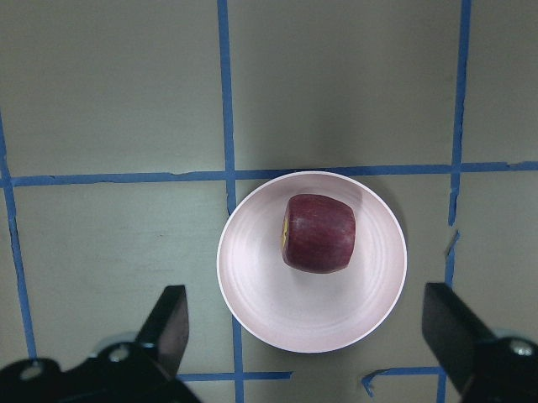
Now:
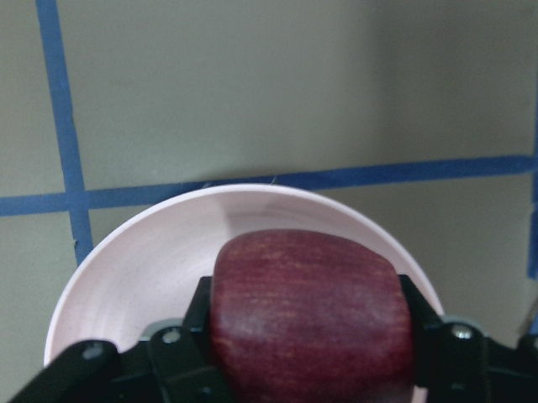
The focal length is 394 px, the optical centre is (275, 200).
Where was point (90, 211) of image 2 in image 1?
[236, 180]
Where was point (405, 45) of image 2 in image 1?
[392, 110]
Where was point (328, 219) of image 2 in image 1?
[351, 189]
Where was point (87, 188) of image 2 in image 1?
[235, 169]
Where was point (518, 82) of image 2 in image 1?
[445, 129]
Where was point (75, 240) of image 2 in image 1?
[227, 194]
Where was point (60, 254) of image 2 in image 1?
[219, 201]
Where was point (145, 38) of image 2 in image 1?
[271, 100]
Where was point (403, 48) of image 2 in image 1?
[391, 111]
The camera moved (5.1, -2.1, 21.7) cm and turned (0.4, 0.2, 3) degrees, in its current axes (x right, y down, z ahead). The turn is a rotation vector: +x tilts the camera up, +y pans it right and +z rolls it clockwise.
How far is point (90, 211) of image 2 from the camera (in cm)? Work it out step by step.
Same point in image 1: (236, 180)
Lens distortion: small
With the camera's turn undone = (236, 180) rotated by (-0.4, -0.2, -3) degrees = (234, 185)
Disparity in x = 234 - 90 = 144 px
Pixels from centre = 234 - 275 = -41 px
Depth = (focal length * move right - pixels from centre * move ahead) / disparity = (394 * 5.1 - (-41) * 21.7) / 144 = (2009.4 - (-889.7)) / 144 = 2899.1 / 144 = 20.1 cm
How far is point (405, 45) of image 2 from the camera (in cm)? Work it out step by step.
Same point in image 1: (392, 110)
Lens distortion: small
With the camera's turn undone = (392, 110) rotated by (-0.4, -0.2, -3) degrees = (386, 107)
Disparity in y = 107 - 45 = 62 px
Pixels from centre = 107 - 200 = -93 px
Depth = (focal length * move down - pixels from centre * move ahead) / disparity = (394 * (-2.1) - (-93) * 21.7) / 62 = (-827.4 - (-2018.1)) / 62 = 1190.7 / 62 = 19.2 cm
